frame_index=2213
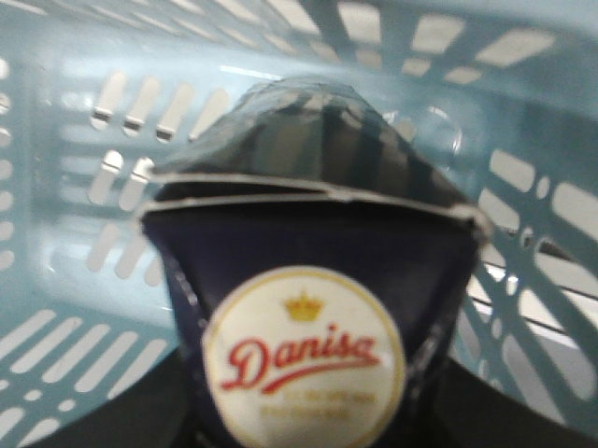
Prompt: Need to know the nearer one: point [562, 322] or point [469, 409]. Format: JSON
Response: {"estimate": "point [469, 409]"}

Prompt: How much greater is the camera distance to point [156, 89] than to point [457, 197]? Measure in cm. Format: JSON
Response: {"estimate_cm": 15.7}

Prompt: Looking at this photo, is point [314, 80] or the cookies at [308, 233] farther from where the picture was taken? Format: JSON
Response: {"estimate": "point [314, 80]"}

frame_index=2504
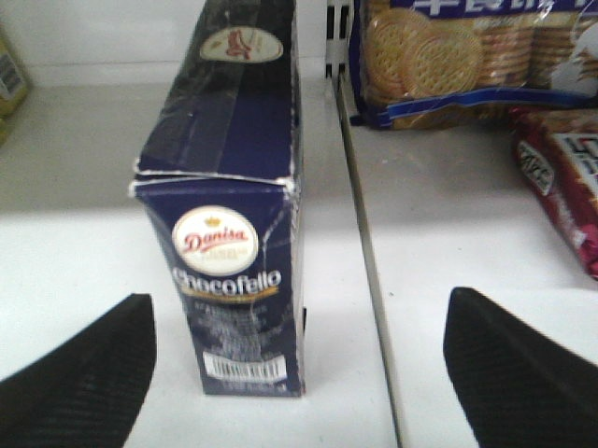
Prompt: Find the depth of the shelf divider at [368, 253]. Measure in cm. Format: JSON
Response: {"estimate_cm": 26.3}

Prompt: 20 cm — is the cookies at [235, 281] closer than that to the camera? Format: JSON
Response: {"estimate": true}

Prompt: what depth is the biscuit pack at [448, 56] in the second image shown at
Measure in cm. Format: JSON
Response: {"estimate_cm": 30.4}

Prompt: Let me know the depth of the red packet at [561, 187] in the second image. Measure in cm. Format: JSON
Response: {"estimate_cm": 24.5}

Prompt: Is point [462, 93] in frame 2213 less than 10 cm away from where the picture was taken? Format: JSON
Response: {"estimate": false}

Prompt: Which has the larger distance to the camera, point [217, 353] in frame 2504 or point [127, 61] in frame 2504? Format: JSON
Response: {"estimate": "point [127, 61] in frame 2504"}

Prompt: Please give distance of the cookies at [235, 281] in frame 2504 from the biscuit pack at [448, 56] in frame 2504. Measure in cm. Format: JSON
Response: {"estimate_cm": 23.4}

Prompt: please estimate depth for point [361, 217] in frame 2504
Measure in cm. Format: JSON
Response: {"estimate_cm": 28.7}

